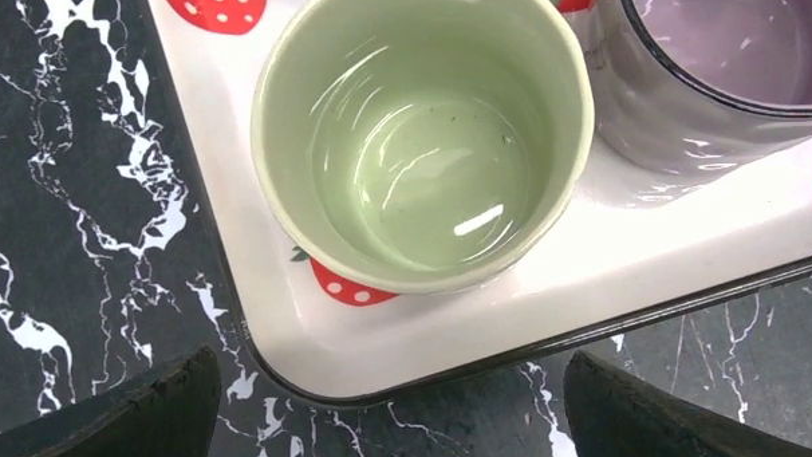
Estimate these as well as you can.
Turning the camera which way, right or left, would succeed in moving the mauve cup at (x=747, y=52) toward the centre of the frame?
Right
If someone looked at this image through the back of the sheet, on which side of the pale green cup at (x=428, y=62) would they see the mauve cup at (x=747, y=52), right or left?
Left
